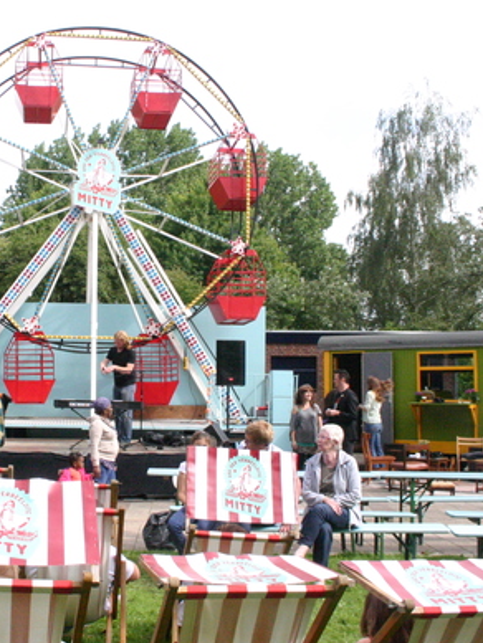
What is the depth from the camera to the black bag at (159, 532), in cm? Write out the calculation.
Edge pixels: (158, 511), (158, 550)
Actual size across the line of sight ≈ 30.9 cm
Size in pixels = 550 − 511 = 39 px
Focal length ≈ 940 px
Depth = focal length × actual size / size in pixels = 940 × 30.9 / 39 = 744.8 cm
